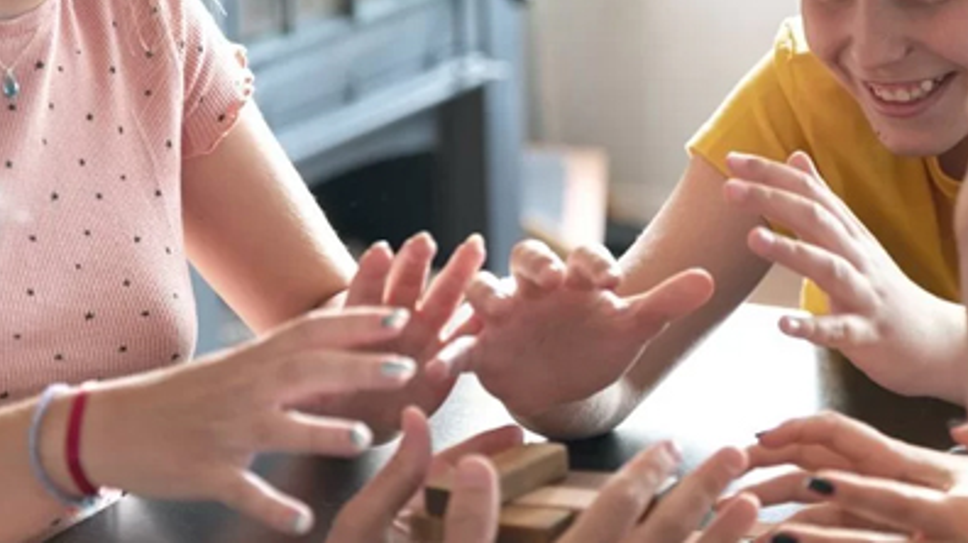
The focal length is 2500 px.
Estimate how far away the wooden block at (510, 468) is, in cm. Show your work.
Edge pixels: (423, 503), (567, 455)
True size ≈ 7.7 cm
Size in pixels = √((567 − 423)² + (503 − 455)²) = 152 px
Depth = focal length × true size ÷ size in pixels = 2500 × 7.7 ÷ 152 = 126.6 cm
